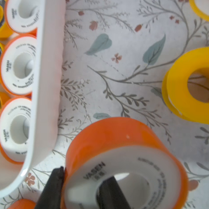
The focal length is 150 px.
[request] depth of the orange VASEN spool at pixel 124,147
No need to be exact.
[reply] Roughly 7 centimeters.
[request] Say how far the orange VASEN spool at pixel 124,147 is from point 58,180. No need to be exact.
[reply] It's about 4 centimeters.
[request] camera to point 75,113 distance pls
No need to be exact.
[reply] I'd estimate 18 centimeters.
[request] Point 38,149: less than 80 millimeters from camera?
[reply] nope
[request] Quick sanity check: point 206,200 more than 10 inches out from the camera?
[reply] nope
